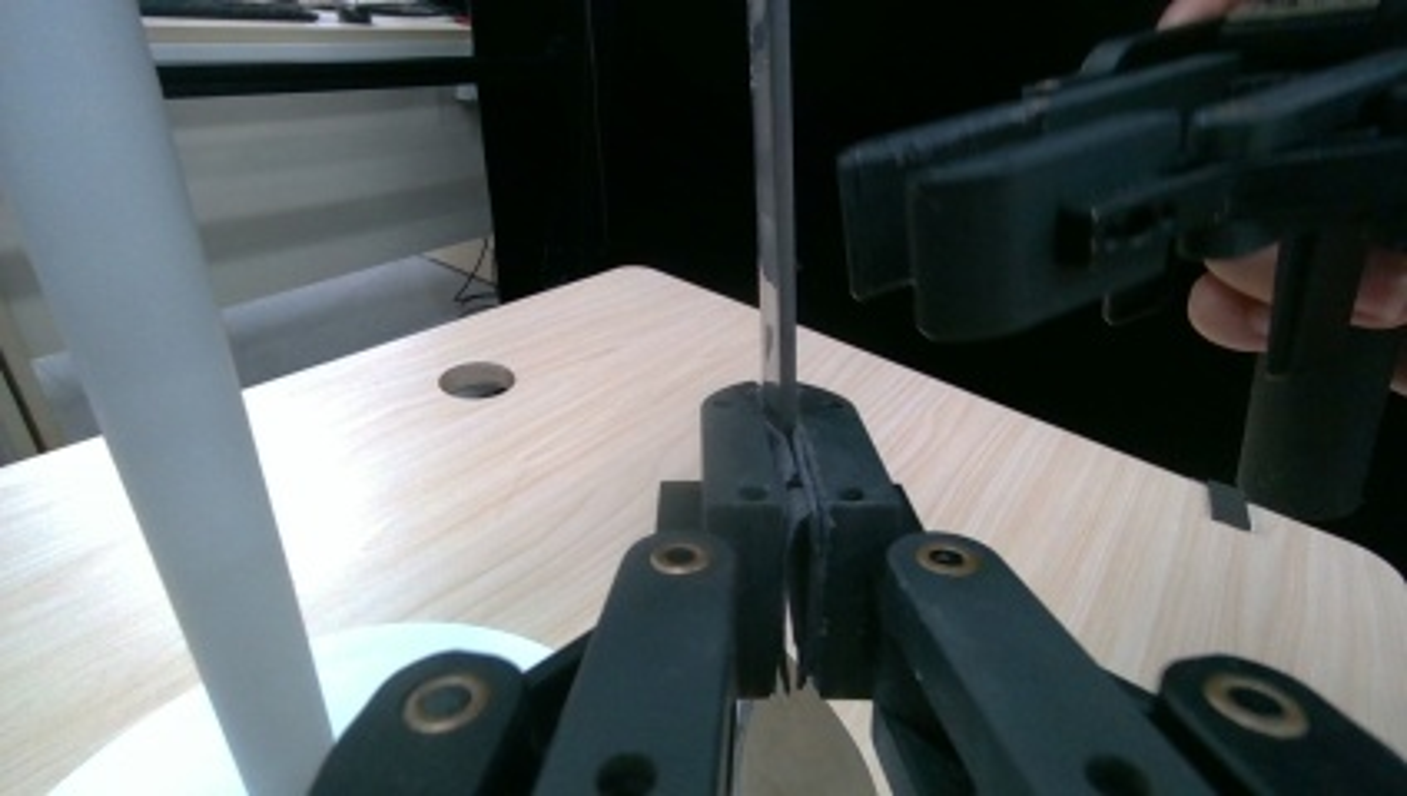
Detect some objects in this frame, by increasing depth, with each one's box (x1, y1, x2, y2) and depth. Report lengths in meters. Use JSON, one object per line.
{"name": "white pole", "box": [0, 0, 332, 796], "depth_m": 0.091}
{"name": "white plate", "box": [53, 624, 551, 796], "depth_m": 0.242}

